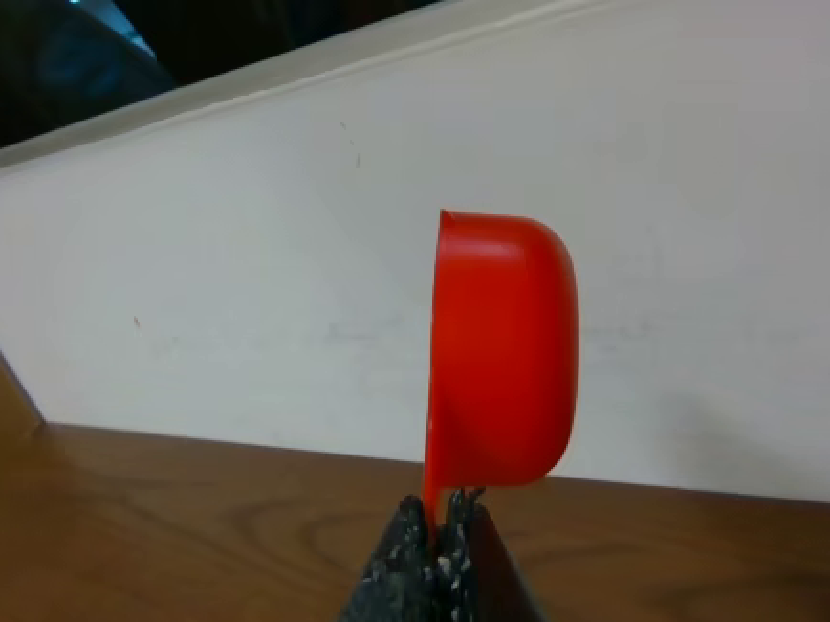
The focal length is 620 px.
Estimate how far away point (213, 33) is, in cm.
64.4
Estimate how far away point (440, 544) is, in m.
0.085
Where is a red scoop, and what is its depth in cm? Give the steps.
Location: (502, 385)
Edge pixels: (431, 367), (576, 374)
Size in the image = √((576 − 431)² + (374 − 367)²) = 145 px
Actual size ≈ 2.3 cm
Depth = focal length × actual size / size in the image = 620 × 2.3 / 145 = 9.8 cm
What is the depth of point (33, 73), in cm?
70.9
